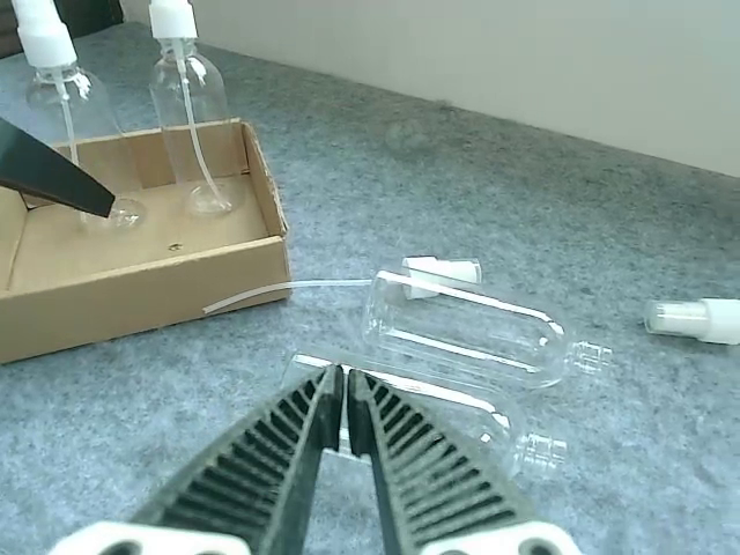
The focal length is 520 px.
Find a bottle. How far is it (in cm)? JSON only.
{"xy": [186, 87], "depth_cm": 28.9}
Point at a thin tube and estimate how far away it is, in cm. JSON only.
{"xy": [273, 288], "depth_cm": 27.1}
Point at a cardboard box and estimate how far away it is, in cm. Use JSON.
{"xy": [75, 288], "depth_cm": 23.4}
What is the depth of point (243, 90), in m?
0.50
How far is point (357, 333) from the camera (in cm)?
26.8
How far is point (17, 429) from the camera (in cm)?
22.4
